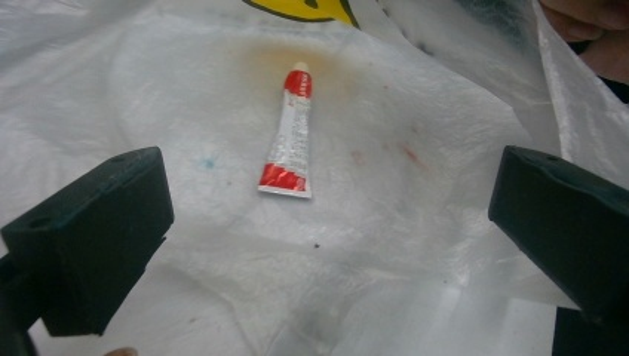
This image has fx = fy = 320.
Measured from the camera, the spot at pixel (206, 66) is 27.7 centimetres away.
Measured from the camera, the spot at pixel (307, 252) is 18.6 centimetres away.
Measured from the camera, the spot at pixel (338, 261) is 18.6 centimetres away.
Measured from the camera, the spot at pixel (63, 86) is 22.8 centimetres away.
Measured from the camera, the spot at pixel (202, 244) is 17.7 centimetres away.
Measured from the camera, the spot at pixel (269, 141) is 23.4 centimetres away.
